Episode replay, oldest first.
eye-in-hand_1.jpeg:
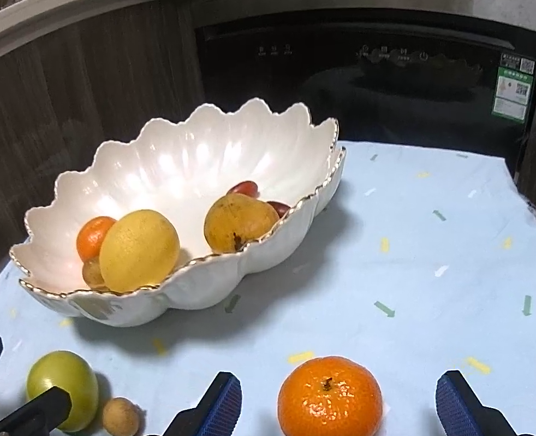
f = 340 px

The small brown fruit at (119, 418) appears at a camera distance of 142 mm.
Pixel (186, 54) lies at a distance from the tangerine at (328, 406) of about 700 mm.
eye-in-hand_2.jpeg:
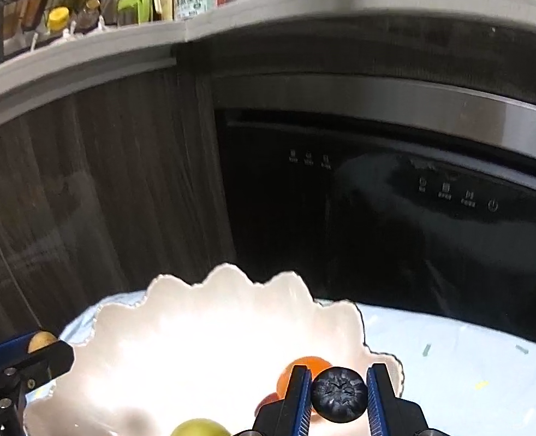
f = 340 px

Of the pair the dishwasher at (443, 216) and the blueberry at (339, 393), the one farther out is the dishwasher.
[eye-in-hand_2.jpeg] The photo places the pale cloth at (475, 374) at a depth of 227 mm.
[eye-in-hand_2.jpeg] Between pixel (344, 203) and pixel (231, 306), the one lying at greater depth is pixel (344, 203).
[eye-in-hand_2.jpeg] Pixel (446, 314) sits 387 mm from the camera.
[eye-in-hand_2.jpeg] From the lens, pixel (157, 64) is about 494 mm away.
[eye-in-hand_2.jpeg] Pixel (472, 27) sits 241 mm from the camera.
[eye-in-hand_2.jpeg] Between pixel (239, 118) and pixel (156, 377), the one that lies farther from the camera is pixel (239, 118).
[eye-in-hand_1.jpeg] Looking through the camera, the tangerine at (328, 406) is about 114 mm away.
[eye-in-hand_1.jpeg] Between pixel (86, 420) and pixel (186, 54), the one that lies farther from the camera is pixel (186, 54).
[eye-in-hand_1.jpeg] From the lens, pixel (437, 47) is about 348 mm away.
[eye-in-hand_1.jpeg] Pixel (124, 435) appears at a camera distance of 142 mm.
